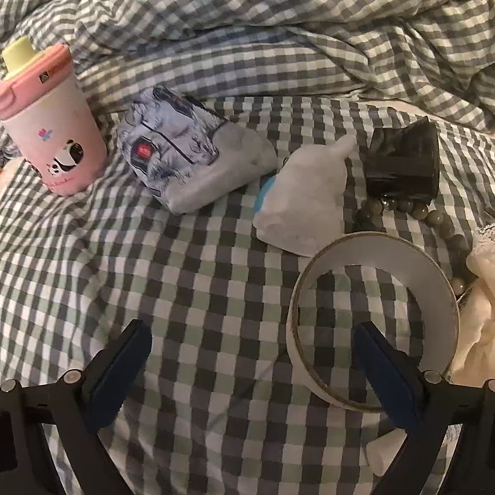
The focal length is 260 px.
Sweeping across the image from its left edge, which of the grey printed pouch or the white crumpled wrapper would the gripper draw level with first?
the grey printed pouch
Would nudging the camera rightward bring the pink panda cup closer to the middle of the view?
no
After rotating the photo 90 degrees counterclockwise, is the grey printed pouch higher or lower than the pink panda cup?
higher
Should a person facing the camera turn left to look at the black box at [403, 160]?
yes
